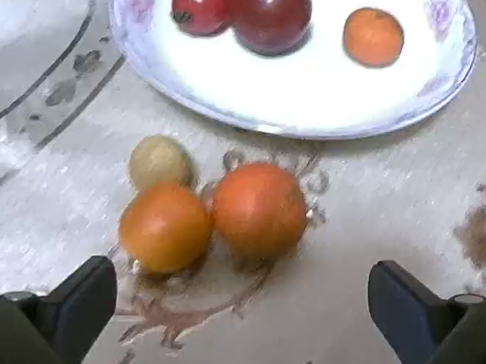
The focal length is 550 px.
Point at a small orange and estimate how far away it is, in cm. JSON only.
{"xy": [372, 35], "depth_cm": 25.6}
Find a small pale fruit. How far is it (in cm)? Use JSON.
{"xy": [157, 160], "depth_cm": 20.6}
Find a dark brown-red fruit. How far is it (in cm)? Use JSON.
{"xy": [271, 9], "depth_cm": 24.7}
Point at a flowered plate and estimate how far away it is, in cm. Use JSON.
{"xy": [311, 91], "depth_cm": 25.6}
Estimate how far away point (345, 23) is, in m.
0.264
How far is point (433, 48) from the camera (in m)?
0.266
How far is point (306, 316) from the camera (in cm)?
19.0
